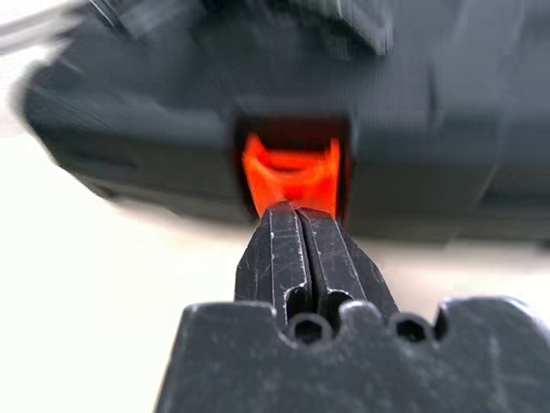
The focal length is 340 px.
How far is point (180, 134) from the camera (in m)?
0.10
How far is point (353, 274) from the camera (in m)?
0.07
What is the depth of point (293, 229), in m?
0.08
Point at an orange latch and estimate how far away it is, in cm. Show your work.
Position in the image: (292, 171)
Opposite edges: (245, 174), (338, 179)
Apparent size = sqrt((338 - 245)^2 + (179 - 174)^2) = 93 px
True size ≈ 2.9 cm
Distance from the camera = focal length * true size / apparent size = 340 * 2.9 / 93 = 10.6 cm
